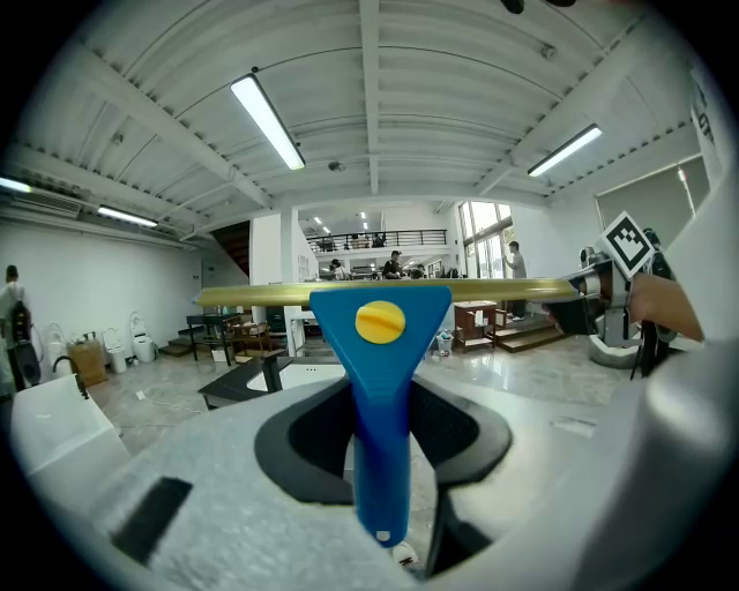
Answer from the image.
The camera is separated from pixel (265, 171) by 2.0 m.
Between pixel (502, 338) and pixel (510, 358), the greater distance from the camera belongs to pixel (502, 338).
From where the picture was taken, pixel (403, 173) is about 2.4 m away.
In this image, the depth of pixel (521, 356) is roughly 2.1 m.
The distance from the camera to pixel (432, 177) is 2.5 m.
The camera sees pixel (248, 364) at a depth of 0.8 m.
